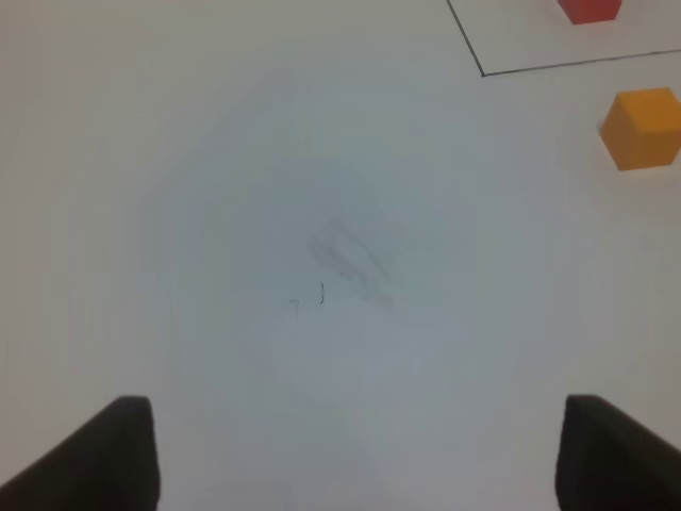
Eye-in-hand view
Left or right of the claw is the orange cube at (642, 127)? right
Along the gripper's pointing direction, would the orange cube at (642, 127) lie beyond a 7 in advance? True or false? true
